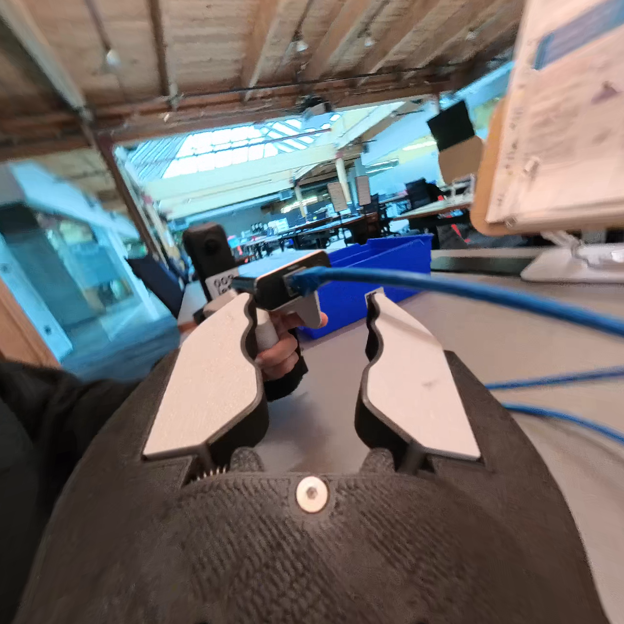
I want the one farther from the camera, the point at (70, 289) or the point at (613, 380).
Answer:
The point at (70, 289).
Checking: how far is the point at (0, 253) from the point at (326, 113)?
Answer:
5.69 meters.
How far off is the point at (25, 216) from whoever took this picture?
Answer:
4.09 meters.
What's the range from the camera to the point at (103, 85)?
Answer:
3.72 meters.
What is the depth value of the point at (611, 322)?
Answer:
0.09 meters.
